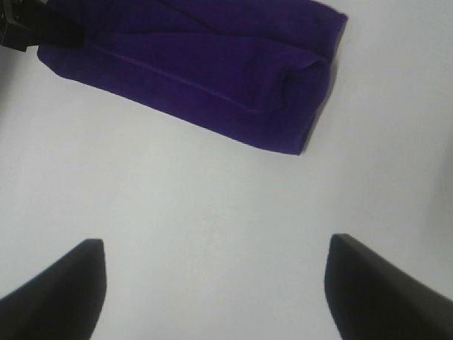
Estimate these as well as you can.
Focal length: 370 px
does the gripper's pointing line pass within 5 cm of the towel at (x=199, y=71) Yes
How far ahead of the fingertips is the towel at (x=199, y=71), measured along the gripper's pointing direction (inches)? 10.8 in
